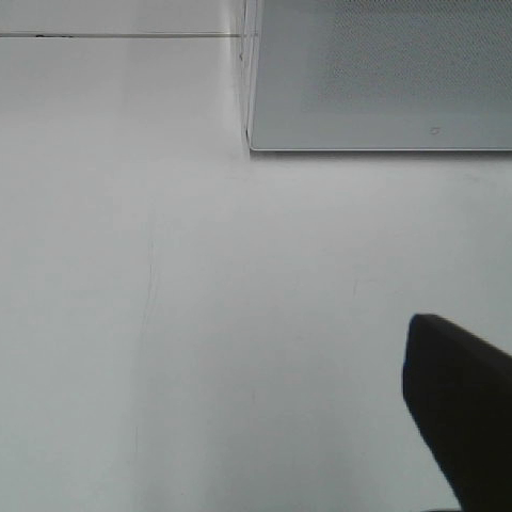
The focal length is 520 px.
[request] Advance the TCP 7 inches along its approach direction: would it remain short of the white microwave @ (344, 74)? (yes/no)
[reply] Yes
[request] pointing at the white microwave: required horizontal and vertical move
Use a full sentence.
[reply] To line the gripper up with the white microwave, it should move 5.4 inches right and 1.5 inches up.
